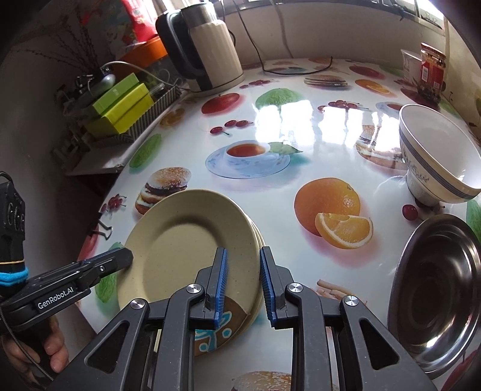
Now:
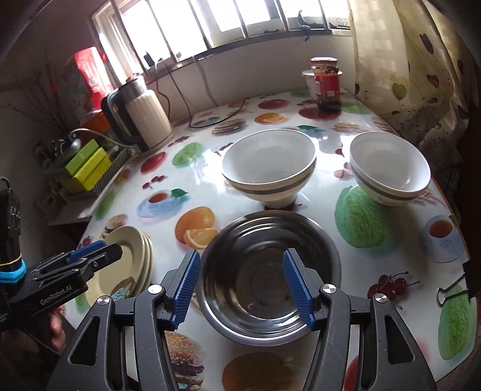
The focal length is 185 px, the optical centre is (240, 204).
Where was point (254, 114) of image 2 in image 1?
[350, 76]
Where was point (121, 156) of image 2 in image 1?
[168, 95]
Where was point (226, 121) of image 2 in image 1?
[317, 74]
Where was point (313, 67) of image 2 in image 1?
[425, 52]
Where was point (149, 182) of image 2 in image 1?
[222, 127]
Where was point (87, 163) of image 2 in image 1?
[122, 100]
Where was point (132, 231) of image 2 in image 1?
[219, 203]
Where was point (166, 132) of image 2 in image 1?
[237, 72]
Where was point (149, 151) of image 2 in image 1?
[211, 90]
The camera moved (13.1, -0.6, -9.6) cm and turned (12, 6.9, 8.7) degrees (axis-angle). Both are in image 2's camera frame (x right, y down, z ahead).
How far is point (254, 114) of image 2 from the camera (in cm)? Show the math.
Same point in image 1: (350, 76)
Lens distortion: too large to triangulate
Estimated depth ≈ 46.5 cm
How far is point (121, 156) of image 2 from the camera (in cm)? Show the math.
Same point in image 1: (168, 95)
Lens distortion: too large to triangulate
Estimated depth ≈ 54.9 cm
